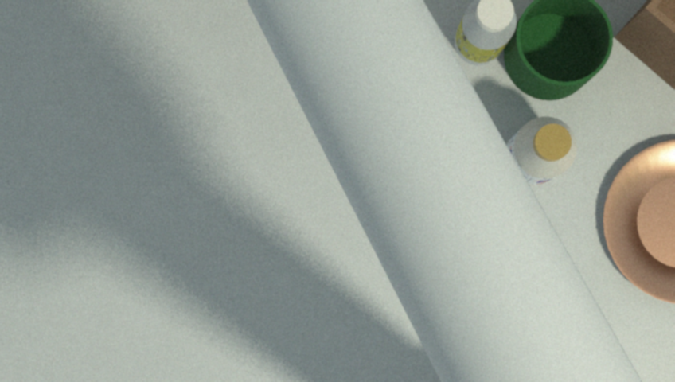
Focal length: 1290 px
Input: Tell me if the spot at [650, 173] is nearer to the camera than 500 millimeters.
Output: nope
Input: What is the depth value of the spot at [422, 365]? In millimetres, please. Number only.
Output: 1155
Input: What's the z-distance of the spot at [652, 230] from the camera? In millimetres, please. Number only.
Output: 1162
Input: What's the distance from my viewpoint to the spot at [202, 31]? In millimetres, please. Number only.
Output: 1181
Input: How far into the scene is the bottle at [543, 149], counting from the camera? In millimetres, please. Number only.
Output: 1057
Input: Estimate depth: the spot at [516, 224]. In millimetres, please. Number only.
Output: 549
Input: Tell me how far into the scene the spot at [651, 161] sits, measured from the camera. In millimetres, please. Number only.
Output: 1159
Input: How far into the scene is the spot at [202, 9], counting from the camera? In millimetres, please. Number only.
Output: 1183
